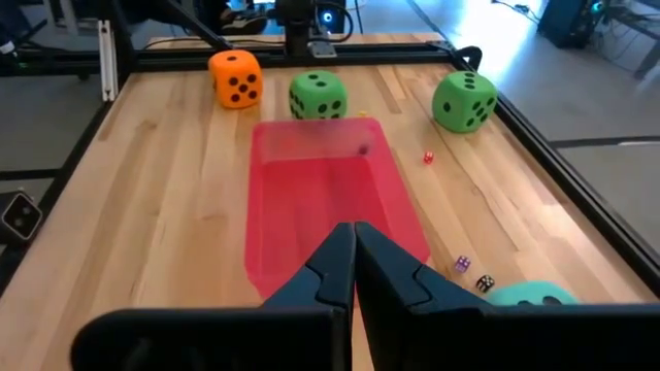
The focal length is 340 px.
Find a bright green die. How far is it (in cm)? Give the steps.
Location: (466, 93)
Edges: (449, 130), (477, 74)
Apparent span = sqrt((477 - 449)**2 + (130 - 74)**2) = 63 px
Actual span ~ 10.3 cm
Distance from the camera = focal length * actual span / apparent span = 340 * 10.3 / 63 = 55.6 cm
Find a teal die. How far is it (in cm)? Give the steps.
Location: (534, 293)
Edges: (491, 293), (568, 293)
Apparent span = 568 - 491 = 77 px
Actual span ~ 6.7 cm
Distance from the camera = focal length * actual span / apparent span = 340 * 6.7 / 77 = 29.6 cm
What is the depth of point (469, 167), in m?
0.530
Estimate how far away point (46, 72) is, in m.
0.684
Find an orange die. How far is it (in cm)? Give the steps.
Location: (234, 68)
Edges: (230, 50), (243, 107)
Apparent span = sqrt((243 - 230)**2 + (107 - 50)**2) = 58 px
Actual span ~ 10.2 cm
Distance from the camera = focal length * actual span / apparent span = 340 * 10.2 / 58 = 59.8 cm
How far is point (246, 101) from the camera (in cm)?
62.0
